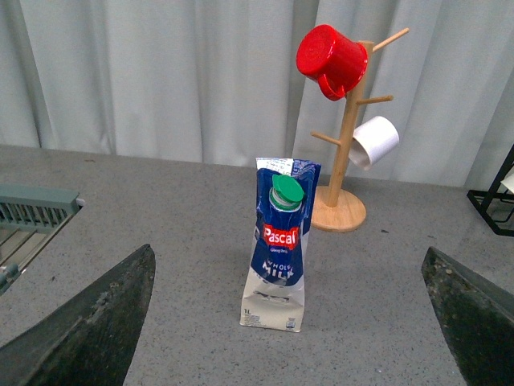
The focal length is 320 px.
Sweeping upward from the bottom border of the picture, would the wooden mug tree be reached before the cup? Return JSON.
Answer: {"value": "yes"}
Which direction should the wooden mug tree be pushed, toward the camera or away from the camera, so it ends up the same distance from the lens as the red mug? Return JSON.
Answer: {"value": "toward the camera"}
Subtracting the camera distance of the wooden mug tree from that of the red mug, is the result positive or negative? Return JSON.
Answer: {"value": "negative"}
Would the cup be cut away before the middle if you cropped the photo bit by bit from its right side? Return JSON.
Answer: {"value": "yes"}
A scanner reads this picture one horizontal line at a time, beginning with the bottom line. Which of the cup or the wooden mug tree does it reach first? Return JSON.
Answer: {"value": "the wooden mug tree"}
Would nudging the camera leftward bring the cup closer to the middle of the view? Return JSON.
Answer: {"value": "no"}
